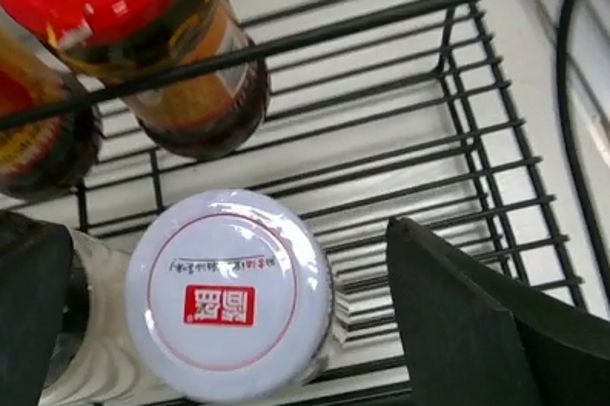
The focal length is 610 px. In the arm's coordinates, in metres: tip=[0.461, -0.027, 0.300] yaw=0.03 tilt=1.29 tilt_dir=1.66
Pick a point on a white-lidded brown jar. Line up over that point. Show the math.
White-lidded brown jar: pixel (231, 297)
Where the gripper would land: (252, 259)
Error right in the image: about -0.006 m
Error up in the image: about -0.010 m
Image right, in the arm's axes = (cos(yaw), sin(yaw)) = (cos(0.03), sin(0.03)) = (1.000, 0.030)
Image up, in the arm's axes = (-sin(yaw), cos(yaw)) = (-0.030, 1.000)
Move = error right * image right + error up * image up = -0.006 * (1.000, 0.030) + (-0.010) * (-0.030, 1.000) = (-0.006, -0.010) m
New position = tip + move = (0.461, -0.027) + (-0.006, -0.010) = (0.455, -0.037) m
Length of the move = sqrt((-0.006)^2 + (-0.010)^2) = 0.012 m
Lined up already (within 0.02 m)? 0.012 < 0.02, so yes
